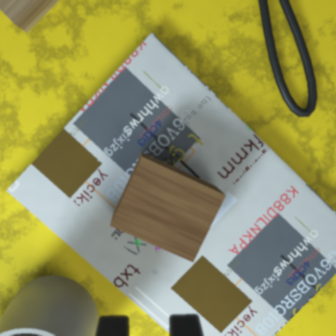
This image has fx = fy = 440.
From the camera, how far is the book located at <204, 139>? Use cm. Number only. 33.0
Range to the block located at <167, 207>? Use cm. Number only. 29.6
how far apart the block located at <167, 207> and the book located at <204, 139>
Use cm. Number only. 6.5
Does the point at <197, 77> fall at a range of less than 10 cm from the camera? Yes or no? no
